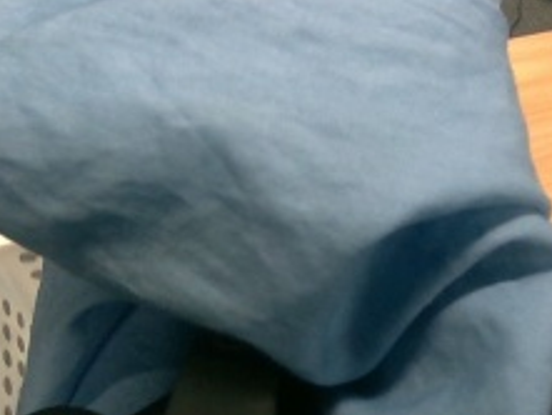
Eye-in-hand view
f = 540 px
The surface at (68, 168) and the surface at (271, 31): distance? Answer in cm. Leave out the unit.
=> 3.2
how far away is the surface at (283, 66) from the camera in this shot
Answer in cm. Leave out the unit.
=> 7.1
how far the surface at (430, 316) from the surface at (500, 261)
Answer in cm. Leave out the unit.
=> 1.1
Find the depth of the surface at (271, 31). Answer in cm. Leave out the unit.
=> 7.3
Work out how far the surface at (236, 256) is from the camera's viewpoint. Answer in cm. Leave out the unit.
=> 6.9
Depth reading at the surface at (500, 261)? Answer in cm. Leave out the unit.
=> 6.9
